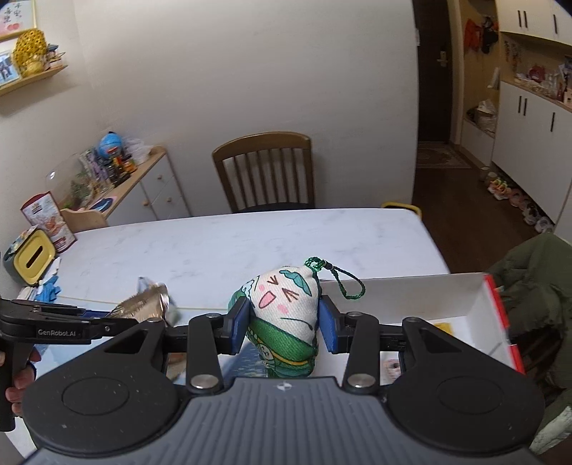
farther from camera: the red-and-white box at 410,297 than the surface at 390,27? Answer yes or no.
No
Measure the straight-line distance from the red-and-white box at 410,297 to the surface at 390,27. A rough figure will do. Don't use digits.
One hundred fifteen centimetres
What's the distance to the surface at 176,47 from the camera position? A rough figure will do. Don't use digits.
Ninety-two centimetres
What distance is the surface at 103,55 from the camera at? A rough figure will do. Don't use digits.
Eighty-nine centimetres
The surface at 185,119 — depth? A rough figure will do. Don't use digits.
One hundred sixteen centimetres
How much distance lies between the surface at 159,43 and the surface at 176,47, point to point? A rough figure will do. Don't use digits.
Nine centimetres
